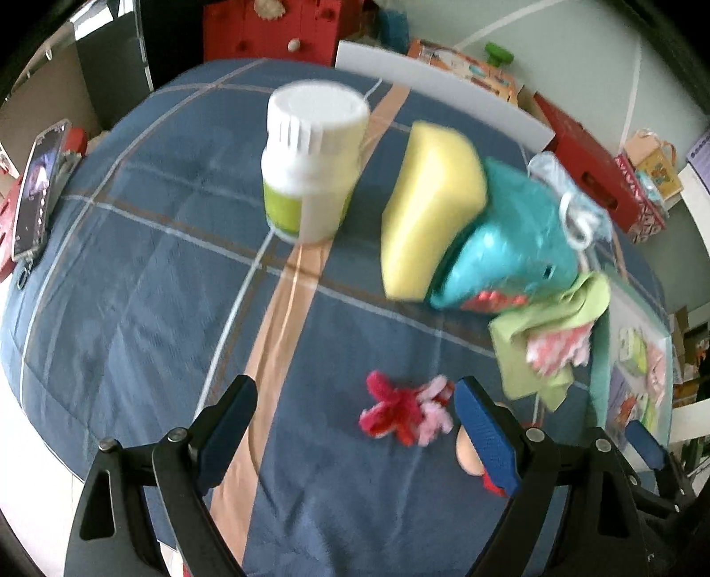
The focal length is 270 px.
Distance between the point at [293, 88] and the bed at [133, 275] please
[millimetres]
roughly 163mm
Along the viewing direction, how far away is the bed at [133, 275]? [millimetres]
roughly 150mm
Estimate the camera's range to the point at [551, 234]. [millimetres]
roughly 119mm
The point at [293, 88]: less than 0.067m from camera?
nope
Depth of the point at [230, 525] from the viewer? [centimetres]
roughly 11.1cm
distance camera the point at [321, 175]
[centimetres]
roughly 12.4cm
